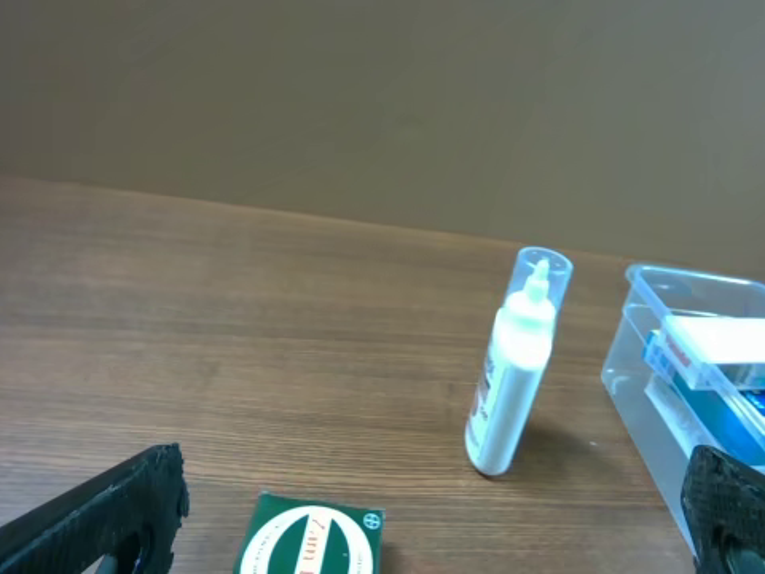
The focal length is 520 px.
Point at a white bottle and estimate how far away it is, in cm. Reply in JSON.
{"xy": [537, 287], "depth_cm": 27.4}
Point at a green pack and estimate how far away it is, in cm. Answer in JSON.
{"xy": [311, 536], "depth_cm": 23.0}
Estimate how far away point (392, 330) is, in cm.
42.5
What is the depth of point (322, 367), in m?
0.37
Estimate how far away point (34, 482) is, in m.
0.25
